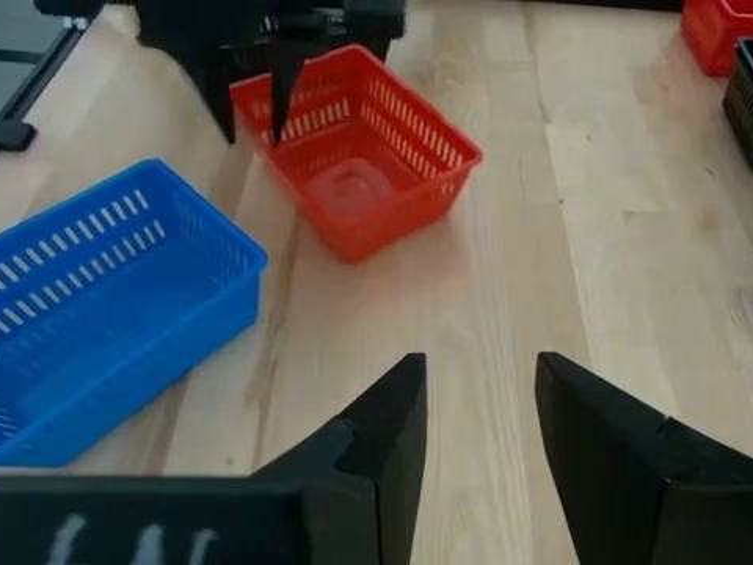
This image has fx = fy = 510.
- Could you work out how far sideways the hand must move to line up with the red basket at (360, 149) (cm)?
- left: 6.9 cm
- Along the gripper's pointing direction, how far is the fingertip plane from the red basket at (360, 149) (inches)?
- 12.2 in
